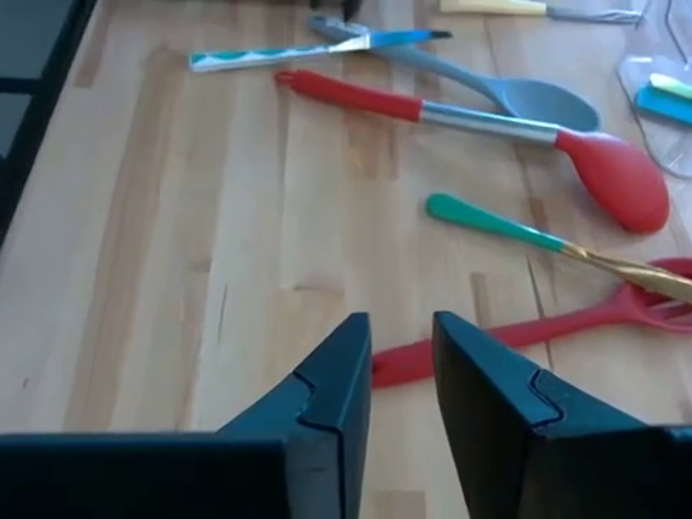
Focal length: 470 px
From the viewpoint of this photo, pixel (353, 175) is 14.2 inches away.
Pixel (263, 42) sits 16.8 inches from the camera.
The estimated depth of pixel (296, 90) from the camera is 15.4 inches.
Looking through the camera, pixel (508, 498) is about 2.6 inches away.
The camera sees pixel (493, 100) at a depth of 15.1 inches.
The image puts pixel (13, 369) at a depth of 11.2 inches.
Measured from the camera, pixel (304, 149) is 14.6 inches away.
